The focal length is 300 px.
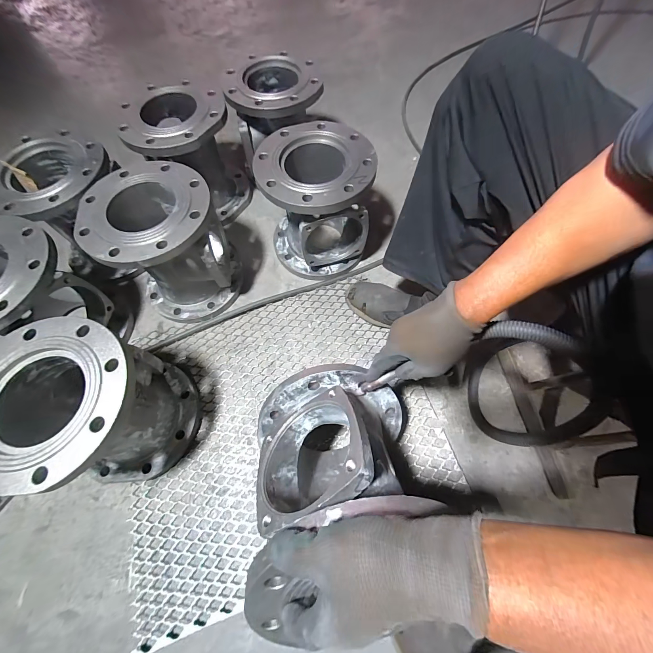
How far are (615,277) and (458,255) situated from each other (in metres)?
0.20

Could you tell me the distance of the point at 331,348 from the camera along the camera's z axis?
0.69m

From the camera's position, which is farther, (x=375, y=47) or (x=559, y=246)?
(x=375, y=47)

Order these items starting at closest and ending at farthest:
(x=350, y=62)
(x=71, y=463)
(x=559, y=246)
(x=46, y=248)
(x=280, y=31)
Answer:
(x=559, y=246) < (x=71, y=463) < (x=46, y=248) < (x=350, y=62) < (x=280, y=31)

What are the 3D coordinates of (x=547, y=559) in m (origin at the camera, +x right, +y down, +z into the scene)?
(0.136, 0.144, 0.183)

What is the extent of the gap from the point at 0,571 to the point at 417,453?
787 mm

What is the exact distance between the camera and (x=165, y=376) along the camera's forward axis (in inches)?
25.07

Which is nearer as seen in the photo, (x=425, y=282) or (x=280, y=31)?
(x=425, y=282)

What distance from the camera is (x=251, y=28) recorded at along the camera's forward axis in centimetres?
133.8

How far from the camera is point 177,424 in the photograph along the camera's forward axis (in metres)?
0.60

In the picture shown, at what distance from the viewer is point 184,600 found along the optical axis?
502 millimetres

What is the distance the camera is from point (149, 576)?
1.704 ft

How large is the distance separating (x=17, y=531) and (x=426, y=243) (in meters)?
0.93

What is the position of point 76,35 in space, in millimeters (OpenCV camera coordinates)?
(-1133, -1319, 1346)

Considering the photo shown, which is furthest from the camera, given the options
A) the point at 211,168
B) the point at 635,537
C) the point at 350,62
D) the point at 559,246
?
the point at 350,62

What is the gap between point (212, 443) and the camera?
2.004 feet

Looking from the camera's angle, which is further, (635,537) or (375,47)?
(375,47)

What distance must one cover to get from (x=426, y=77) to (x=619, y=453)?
1.34 meters

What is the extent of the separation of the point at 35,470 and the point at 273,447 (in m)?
0.29

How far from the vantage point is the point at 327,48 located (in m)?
1.22

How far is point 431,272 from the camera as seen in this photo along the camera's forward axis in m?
0.55

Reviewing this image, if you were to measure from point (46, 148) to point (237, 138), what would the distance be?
0.54 m

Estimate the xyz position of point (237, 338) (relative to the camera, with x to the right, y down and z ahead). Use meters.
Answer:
(-0.212, 0.028, 0.706)
